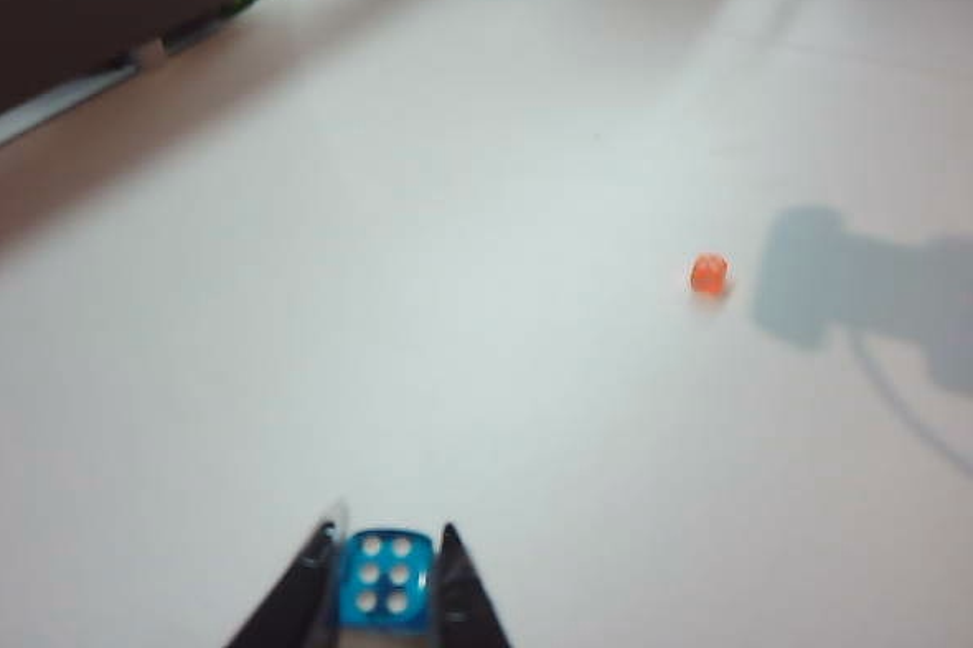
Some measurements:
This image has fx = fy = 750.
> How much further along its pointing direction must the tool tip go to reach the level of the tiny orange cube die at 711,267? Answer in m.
0.198 m.
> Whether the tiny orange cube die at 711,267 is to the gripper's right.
Yes.
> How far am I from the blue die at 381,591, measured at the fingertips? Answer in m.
0.005 m.
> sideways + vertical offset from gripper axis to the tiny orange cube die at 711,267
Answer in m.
Right 0.109 m; down 0.072 m.
